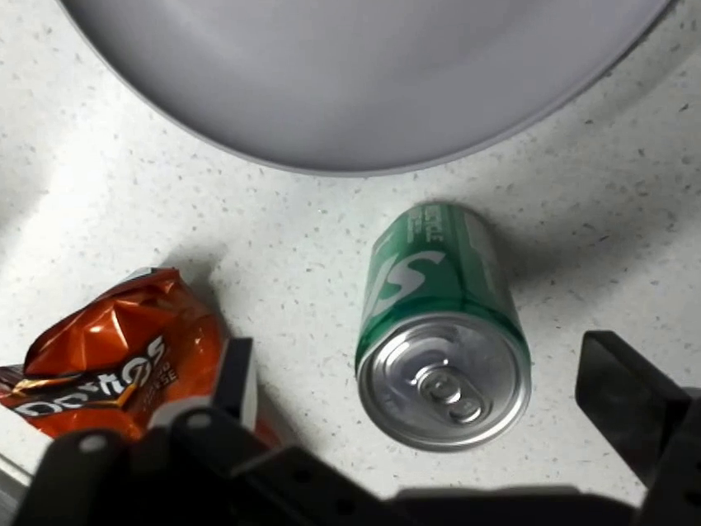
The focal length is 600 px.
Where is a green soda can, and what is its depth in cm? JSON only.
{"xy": [444, 327], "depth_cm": 18.4}
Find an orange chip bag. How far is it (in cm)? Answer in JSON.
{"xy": [117, 355], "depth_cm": 27.5}
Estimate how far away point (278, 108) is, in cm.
26.0
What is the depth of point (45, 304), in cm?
33.9
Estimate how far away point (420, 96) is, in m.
0.248
